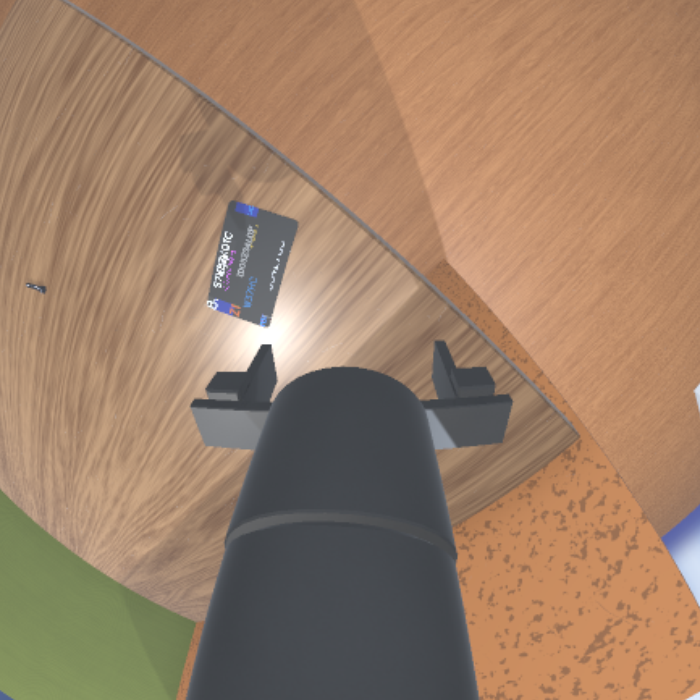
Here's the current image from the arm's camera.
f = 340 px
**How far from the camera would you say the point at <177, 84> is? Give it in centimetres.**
around 17.3 centimetres

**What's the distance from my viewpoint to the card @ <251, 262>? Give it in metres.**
around 0.235 metres

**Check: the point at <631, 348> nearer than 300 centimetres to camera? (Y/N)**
Y

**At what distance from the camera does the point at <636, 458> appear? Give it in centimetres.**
around 147.4 centimetres

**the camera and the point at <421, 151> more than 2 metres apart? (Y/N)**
N

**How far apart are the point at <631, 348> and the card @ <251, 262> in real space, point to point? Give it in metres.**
around 1.572 metres

